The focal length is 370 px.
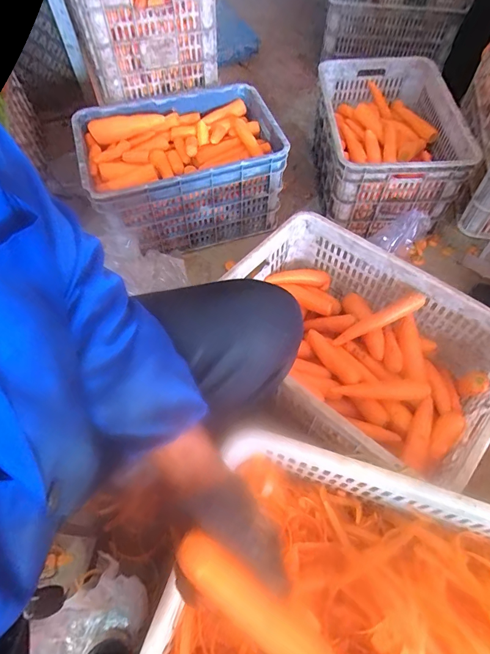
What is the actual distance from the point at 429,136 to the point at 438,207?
9.61 inches

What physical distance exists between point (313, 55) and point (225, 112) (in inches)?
33.48

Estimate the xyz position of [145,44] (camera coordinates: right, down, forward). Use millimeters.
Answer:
(-264, -749, 981)

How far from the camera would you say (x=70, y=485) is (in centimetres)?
30.1

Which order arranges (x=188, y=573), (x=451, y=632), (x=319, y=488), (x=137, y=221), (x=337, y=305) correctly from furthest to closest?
1. (x=137, y=221)
2. (x=337, y=305)
3. (x=319, y=488)
4. (x=451, y=632)
5. (x=188, y=573)

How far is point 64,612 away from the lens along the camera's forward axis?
26.96 inches

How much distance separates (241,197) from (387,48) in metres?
1.095

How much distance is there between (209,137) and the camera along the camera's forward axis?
104.6cm

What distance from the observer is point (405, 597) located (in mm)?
500

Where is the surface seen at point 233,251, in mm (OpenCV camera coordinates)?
(-38, -238, 1165)

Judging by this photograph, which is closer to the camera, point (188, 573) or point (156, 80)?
point (188, 573)

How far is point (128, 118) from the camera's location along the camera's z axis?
3.434ft

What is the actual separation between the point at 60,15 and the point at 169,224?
0.899 m

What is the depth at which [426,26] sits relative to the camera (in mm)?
1403

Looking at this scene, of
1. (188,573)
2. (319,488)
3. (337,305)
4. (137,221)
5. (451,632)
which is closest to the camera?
(188,573)

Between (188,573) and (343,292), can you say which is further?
(343,292)

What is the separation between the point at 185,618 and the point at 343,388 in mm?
444

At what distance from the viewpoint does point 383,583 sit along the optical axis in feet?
1.707

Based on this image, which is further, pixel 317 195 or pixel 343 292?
pixel 317 195

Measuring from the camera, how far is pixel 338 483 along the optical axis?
1.916ft

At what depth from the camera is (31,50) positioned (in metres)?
1.425

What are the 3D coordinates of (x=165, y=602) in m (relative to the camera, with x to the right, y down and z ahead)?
(-0.093, 0.326, 0.436)

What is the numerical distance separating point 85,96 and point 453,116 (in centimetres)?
132.8
